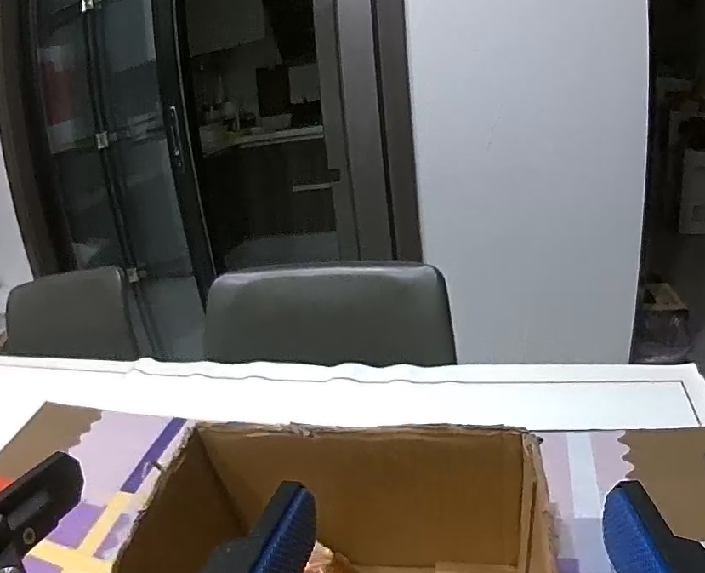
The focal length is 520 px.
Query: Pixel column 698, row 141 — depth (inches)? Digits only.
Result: 110.7
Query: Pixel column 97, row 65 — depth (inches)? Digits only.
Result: 61.4
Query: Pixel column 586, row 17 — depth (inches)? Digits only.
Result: 41.1
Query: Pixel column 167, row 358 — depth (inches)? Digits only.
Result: 78.0
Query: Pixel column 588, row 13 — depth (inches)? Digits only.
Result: 40.9
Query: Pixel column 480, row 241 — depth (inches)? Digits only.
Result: 52.9
